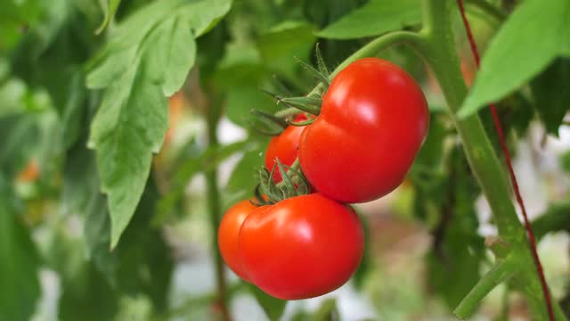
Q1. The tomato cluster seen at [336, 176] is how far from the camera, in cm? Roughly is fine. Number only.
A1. 51

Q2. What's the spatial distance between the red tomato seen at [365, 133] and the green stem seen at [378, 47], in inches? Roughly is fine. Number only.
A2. 2

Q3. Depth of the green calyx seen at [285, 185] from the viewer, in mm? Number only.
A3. 548

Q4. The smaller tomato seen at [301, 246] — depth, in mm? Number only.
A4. 518

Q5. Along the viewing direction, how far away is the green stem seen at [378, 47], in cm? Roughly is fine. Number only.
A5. 54

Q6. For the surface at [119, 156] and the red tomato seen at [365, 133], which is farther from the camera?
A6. surface at [119, 156]

